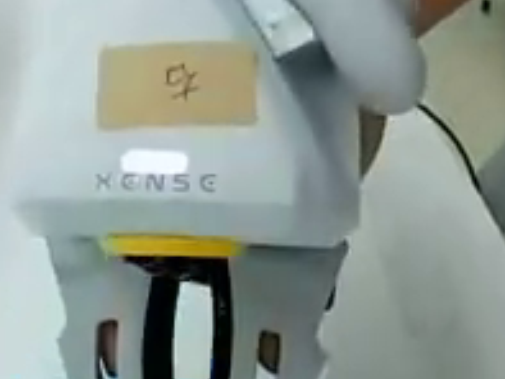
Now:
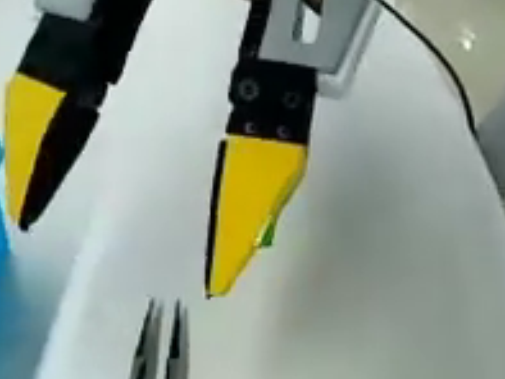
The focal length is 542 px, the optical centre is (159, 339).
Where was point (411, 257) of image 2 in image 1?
[462, 345]
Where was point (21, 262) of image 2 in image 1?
out of view
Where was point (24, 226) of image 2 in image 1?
out of view
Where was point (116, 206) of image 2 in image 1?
hidden
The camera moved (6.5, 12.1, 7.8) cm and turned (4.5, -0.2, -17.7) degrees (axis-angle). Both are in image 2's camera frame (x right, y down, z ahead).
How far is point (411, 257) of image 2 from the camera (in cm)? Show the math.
Match in image 1: (462, 345)
Lens distortion: too large to triangulate
Estimated depth ≈ 22.0 cm
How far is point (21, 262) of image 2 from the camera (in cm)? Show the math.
Match in image 1: out of view, so can't triangulate
Estimated depth ≈ 21.6 cm
